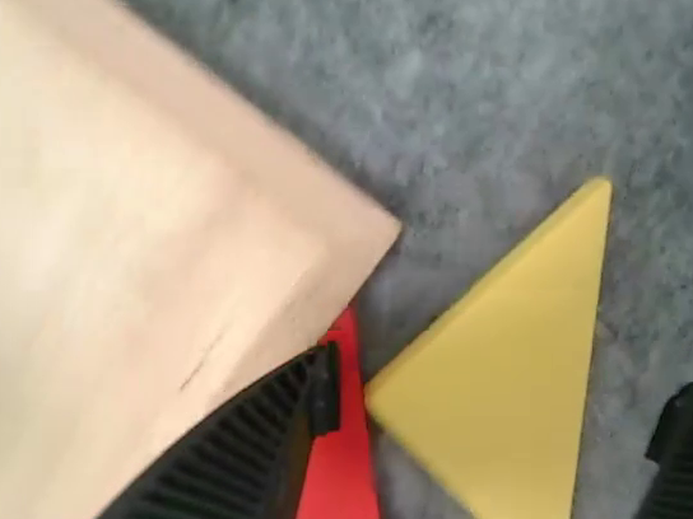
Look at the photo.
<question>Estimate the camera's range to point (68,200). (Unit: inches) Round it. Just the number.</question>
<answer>5</answer>
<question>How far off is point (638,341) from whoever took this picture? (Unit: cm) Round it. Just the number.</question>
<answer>14</answer>
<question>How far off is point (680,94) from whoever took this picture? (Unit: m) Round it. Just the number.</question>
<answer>0.13</answer>
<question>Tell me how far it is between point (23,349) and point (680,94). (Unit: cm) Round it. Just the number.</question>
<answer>16</answer>
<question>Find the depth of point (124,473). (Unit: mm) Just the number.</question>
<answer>134</answer>
